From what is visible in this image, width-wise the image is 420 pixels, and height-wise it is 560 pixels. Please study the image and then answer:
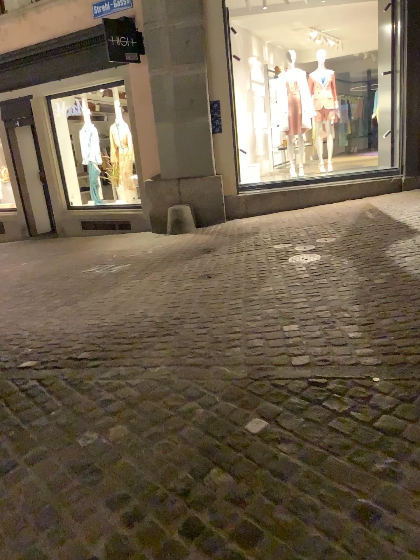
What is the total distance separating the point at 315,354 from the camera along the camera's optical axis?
2416 mm

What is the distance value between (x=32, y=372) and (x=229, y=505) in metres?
1.61

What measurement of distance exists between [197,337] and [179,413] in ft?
2.66

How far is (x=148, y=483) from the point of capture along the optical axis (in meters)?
1.70

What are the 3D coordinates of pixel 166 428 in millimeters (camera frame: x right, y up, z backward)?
(-184, -666, -1990)

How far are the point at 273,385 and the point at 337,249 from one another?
8.48 ft

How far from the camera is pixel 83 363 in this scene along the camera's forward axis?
2.72 metres

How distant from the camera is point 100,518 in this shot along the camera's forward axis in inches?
62.5

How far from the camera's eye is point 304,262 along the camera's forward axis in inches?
164

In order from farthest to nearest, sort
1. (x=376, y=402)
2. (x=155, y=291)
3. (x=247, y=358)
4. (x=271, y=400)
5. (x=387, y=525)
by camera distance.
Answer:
(x=155, y=291) → (x=247, y=358) → (x=271, y=400) → (x=376, y=402) → (x=387, y=525)

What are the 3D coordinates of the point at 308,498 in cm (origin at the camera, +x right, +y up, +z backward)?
(33, -74, -152)

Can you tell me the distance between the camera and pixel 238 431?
74.8 inches

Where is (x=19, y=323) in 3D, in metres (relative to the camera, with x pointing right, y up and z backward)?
(-1.47, -0.39, -3.60)

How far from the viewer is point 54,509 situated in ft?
5.47

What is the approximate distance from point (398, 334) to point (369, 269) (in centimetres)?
129

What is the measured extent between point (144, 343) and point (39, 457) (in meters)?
1.04

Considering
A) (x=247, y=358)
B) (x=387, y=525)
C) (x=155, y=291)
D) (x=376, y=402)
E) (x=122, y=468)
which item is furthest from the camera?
(x=155, y=291)

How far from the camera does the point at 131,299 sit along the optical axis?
12.7ft

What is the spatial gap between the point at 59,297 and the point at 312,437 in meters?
3.05

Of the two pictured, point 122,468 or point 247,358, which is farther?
point 247,358

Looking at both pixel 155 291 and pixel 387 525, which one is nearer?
pixel 387 525

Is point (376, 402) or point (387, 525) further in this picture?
point (376, 402)

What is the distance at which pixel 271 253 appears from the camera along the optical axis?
4.69m
